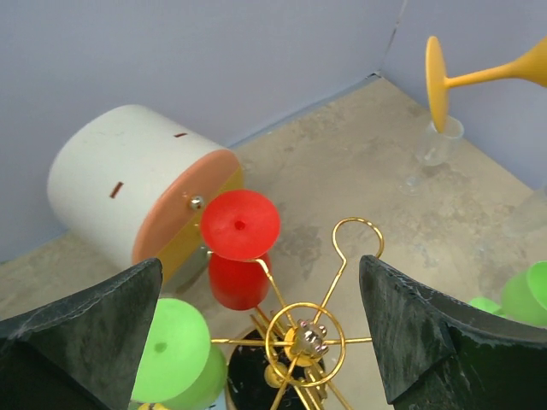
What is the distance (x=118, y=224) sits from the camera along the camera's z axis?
397 millimetres

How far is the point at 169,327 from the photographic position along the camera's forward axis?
0.262 metres

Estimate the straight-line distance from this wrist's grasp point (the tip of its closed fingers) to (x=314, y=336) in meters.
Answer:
0.124

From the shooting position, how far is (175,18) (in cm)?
50.0

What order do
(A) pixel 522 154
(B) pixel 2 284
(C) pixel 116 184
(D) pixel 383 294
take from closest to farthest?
(D) pixel 383 294 → (C) pixel 116 184 → (B) pixel 2 284 → (A) pixel 522 154

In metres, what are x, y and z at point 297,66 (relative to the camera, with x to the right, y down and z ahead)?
(0.043, -0.319, 0.746)

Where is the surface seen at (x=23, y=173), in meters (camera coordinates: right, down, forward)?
(-0.395, -0.053, 0.510)

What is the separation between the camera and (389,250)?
0.657m

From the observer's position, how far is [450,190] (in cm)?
75.0

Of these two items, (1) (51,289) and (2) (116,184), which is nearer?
(2) (116,184)

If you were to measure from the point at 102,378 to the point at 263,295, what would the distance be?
339 mm

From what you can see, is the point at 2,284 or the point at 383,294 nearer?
the point at 383,294

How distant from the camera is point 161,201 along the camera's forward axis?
391 mm

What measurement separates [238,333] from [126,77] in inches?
17.68

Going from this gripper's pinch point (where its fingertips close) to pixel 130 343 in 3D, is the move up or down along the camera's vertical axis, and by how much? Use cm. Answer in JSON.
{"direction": "down", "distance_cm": 2.2}

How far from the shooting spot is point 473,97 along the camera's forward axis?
2.652 feet

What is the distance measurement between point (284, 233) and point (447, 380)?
1.927 feet

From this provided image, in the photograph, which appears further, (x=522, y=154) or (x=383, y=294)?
(x=522, y=154)

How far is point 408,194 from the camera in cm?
73.5

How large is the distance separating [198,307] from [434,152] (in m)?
0.534

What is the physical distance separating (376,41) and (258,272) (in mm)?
771

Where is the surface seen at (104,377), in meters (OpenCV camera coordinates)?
(-0.051, 0.050, 0.097)

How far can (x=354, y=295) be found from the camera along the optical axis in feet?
1.980

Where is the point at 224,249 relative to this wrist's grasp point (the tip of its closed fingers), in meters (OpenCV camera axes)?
(-0.040, 0.013, 0.152)

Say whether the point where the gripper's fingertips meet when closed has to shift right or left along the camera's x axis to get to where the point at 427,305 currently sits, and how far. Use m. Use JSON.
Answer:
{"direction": "right", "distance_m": 0.048}

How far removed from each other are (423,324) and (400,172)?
0.733 m

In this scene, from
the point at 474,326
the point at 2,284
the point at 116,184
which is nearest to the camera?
the point at 474,326
